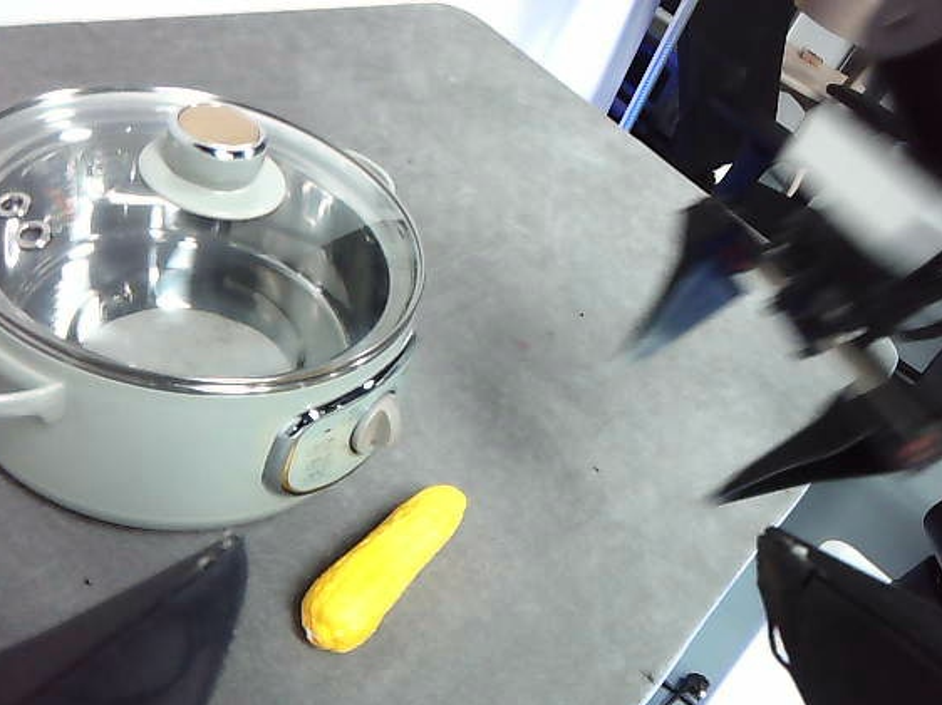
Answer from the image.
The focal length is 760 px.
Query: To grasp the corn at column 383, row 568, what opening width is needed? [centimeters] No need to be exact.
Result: Something like 4 cm.
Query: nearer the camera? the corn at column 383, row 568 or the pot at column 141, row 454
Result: Going with the pot.
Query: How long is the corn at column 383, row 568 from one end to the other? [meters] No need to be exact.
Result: 0.13 m end to end.
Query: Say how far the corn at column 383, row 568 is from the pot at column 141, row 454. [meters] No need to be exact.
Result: Somewhere around 0.14 m.
